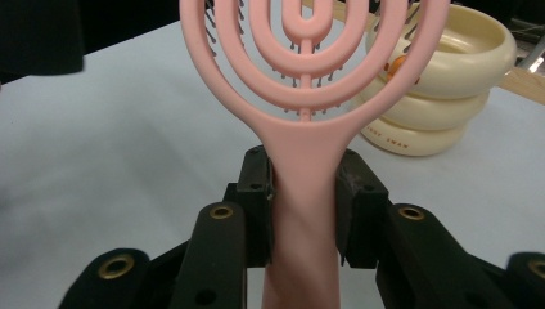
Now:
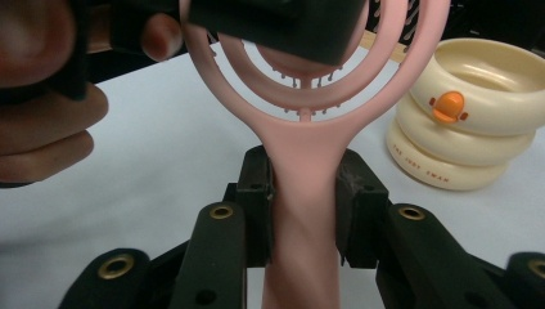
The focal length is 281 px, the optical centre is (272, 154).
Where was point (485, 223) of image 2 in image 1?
[445, 186]
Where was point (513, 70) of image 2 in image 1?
[470, 31]
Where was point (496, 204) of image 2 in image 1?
[457, 167]
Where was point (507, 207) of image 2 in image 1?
[466, 170]
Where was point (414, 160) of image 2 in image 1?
[377, 129]
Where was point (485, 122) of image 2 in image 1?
[440, 86]
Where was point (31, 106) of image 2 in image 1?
out of view
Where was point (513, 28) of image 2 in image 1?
out of view
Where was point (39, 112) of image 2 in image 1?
out of view
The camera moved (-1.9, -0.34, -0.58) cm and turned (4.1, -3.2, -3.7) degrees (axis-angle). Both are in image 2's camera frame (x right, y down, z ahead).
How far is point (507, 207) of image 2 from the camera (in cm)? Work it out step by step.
Match in image 1: (466, 170)
Lens distortion: small
Corrected for the turn = (466, 170) rotated by (-4.1, 3.2, 3.7) degrees = (490, 205)
Disparity in x = 490 - 507 = -17 px
Pixels from centre = 490 - 272 = 218 px
Depth = (focal length * move right - pixels from centre * move ahead) / disparity = (281 * (-1.9) - 218 * (-0.58)) / (-17) = (-533.9 - (-126.44)) / (-17) = -407.46 / (-17) = 24.0 cm
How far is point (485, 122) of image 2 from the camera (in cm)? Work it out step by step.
Match in image 1: (440, 86)
Lens distortion: small
Corrected for the turn = (440, 86) rotated by (-4.1, 3.2, 3.7) degrees = (463, 117)
Disparity in x = 463 - 485 = -22 px
Pixels from centre = 463 - 272 = 191 px
Depth = (focal length * move right - pixels from centre * move ahead) / disparity = (281 * (-1.9) - 191 * (-0.58)) / (-22) = (-533.9 - (-110.78)) / (-22) = -423.12 / (-22) = 19.2 cm
